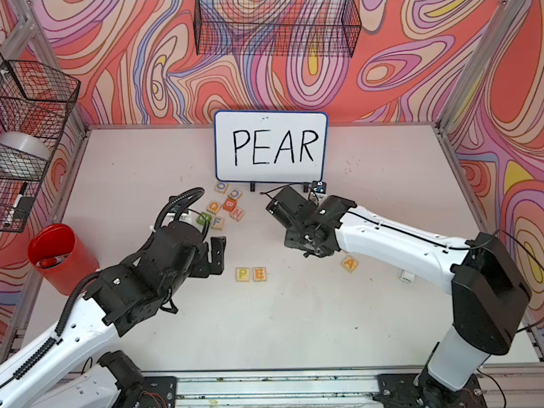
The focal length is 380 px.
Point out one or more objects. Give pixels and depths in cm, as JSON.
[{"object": "white tape roll", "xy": [16, 153], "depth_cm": 70.7}, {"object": "red plastic cup", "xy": [52, 247], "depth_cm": 81.8}]
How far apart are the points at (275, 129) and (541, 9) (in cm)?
66.3
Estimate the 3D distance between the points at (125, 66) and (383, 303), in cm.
92.2
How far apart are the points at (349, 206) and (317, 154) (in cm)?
42.2
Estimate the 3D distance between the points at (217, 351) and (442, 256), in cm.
55.6
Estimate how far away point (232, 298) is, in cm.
89.0
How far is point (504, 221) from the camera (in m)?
0.975
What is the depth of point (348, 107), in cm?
122.0
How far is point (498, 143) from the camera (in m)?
0.999
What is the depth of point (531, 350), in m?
0.808
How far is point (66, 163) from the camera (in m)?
1.183
